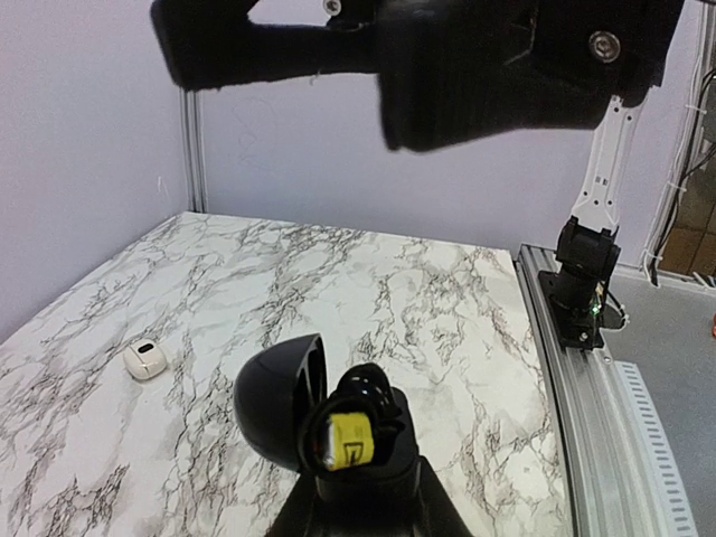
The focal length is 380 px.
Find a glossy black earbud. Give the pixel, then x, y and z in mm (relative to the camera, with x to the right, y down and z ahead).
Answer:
(375, 389), at (2, 26, 83)

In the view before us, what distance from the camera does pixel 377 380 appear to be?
0.09m

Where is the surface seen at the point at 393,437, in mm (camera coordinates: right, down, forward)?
(6, 32, 71)

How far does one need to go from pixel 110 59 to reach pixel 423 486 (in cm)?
73.3

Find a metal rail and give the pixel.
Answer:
(571, 392)

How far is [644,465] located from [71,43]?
933 millimetres

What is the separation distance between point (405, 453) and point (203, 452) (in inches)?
11.76

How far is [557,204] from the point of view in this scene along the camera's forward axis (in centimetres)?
66.2

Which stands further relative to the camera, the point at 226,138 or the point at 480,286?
the point at 226,138

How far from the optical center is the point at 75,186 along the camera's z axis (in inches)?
18.93

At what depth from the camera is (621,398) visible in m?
0.36

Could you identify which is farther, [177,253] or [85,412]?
[177,253]

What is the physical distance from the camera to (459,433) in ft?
1.07

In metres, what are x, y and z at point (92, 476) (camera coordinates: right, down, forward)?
(-0.244, 0.179, 0.244)

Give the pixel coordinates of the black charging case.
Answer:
(337, 430)

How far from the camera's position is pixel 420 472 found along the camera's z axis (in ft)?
0.26

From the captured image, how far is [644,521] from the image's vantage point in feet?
0.74

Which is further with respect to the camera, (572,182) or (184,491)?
(572,182)

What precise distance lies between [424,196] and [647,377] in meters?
0.51

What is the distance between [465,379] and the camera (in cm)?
39.1
